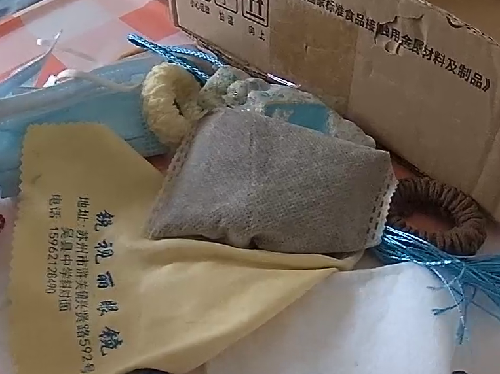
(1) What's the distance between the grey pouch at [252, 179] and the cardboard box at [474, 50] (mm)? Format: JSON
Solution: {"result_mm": 93}
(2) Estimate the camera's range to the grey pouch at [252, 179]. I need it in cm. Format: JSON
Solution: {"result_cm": 17.3}
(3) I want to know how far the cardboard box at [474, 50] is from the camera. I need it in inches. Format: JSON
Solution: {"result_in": 6.1}
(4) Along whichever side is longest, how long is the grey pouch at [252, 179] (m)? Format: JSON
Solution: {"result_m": 0.086}
